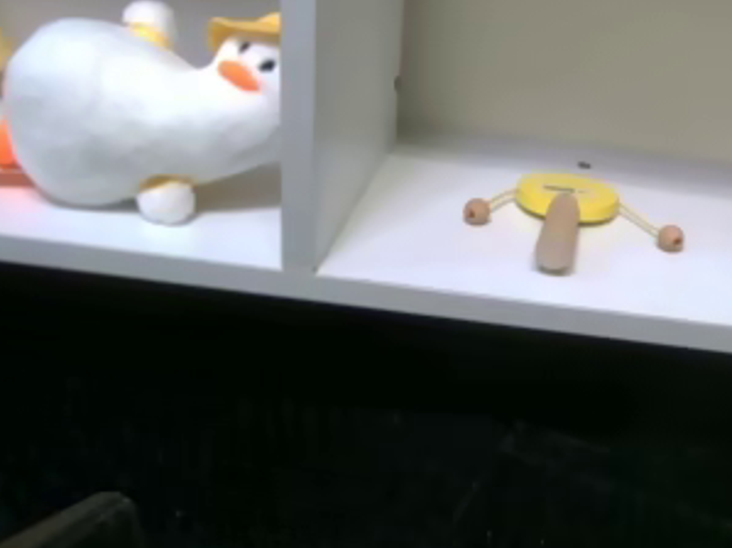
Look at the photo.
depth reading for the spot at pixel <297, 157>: 31.0 cm
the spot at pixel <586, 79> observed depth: 45.3 cm
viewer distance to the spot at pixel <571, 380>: 41.4 cm
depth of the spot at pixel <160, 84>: 36.1 cm
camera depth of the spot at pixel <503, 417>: 38.8 cm
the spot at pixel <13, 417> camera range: 40.0 cm
